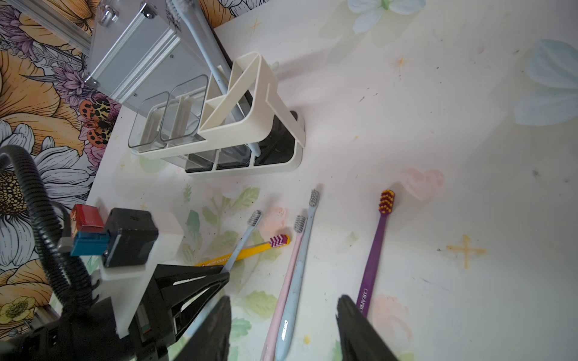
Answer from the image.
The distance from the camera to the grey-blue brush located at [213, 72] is 232 millimetres.
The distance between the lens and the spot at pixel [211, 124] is 219 millimetres.
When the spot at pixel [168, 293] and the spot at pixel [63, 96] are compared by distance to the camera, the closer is the spot at pixel [168, 293].
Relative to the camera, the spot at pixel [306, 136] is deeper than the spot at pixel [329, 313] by 73 millimetres.
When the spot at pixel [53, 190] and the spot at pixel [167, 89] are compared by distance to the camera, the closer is the spot at pixel [167, 89].
